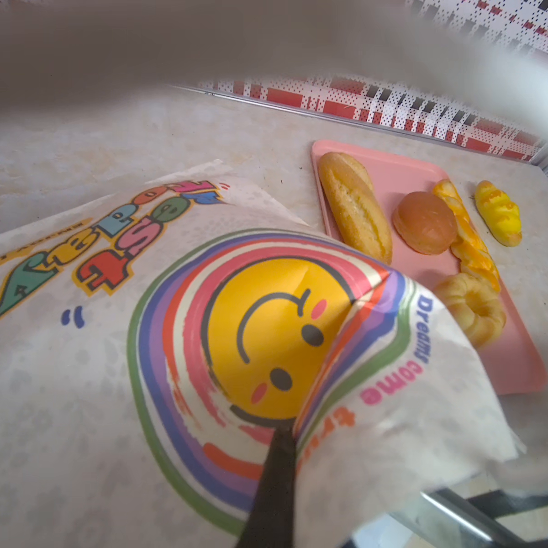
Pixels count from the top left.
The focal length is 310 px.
Measured along the camera's axes, the move that sends the round brown bun at (423, 218) to where the pink tray at (511, 358) is comes to 10.5 centimetres right, 17.2 centimetres down and 2.1 centimetres back.
the on-screen vertical direction for getting the pink tray at (511, 358) to the yellow loaf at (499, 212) is up
